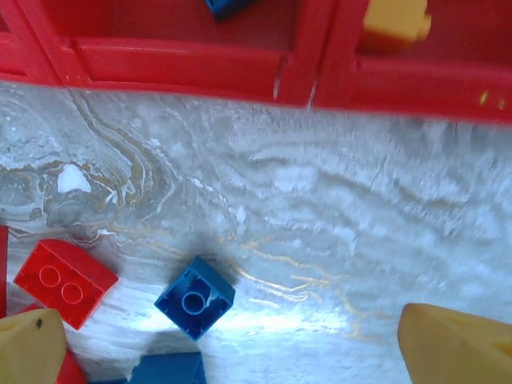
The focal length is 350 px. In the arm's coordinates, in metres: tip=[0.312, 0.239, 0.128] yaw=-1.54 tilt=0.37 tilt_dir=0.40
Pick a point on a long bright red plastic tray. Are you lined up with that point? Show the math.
Long bright red plastic tray: at (173, 69)
Going straight down, the gripper lands at: (257, 235)
Error right in the picture ≈ -0.034 m
Error up in the picture ≈ 0.085 m
Picture right, in the arm's axes = (cos(yaw), sin(yaw)) = (cos(-1.54), sin(-1.54)) = (0.031, -1.000)
Picture up, in the arm's axes = (-sin(yaw), cos(yaw)) = (1.000, 0.031)
Move = error right × picture right + error up × picture up = -0.034 × (0.031, -1.000) + 0.085 × (1.000, 0.031) = (0.084, 0.037) m
Target = tip + move = (0.312, 0.239) + (0.084, 0.037) = (0.396, 0.276) m
Length of the move = √(0.084² + 0.037²) = 0.092 m
Lined up (within 0.02 m)? 0.092 ≥ 0.02, so no
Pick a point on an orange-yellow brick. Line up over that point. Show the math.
Orange-yellow brick: at (394, 13)
Going straight down, the gripper lands at: (257, 235)
Error right in the picture ≈ 0.061 m
Error up in the picture ≈ 0.104 m
Picture right, in the arm's axes = (cos(yaw), sin(yaw)) = (cos(-1.54), sin(-1.54)) = (0.031, -1.000)
Picture up, in the arm's axes = (-sin(yaw), cos(yaw)) = (1.000, 0.031)
Move = error right × picture right + error up × picture up = 0.061 × (0.031, -1.000) + 0.104 × (1.000, 0.031) = (0.106, -0.058) m
Target = tip + move = (0.312, 0.239) + (0.106, -0.058) = (0.418, 0.181) m
Length of the move = √(0.106² + (-0.058)²) = 0.121 m
Lined up before moving (within 0.02 m)? 0.121 ≥ 0.02, so no
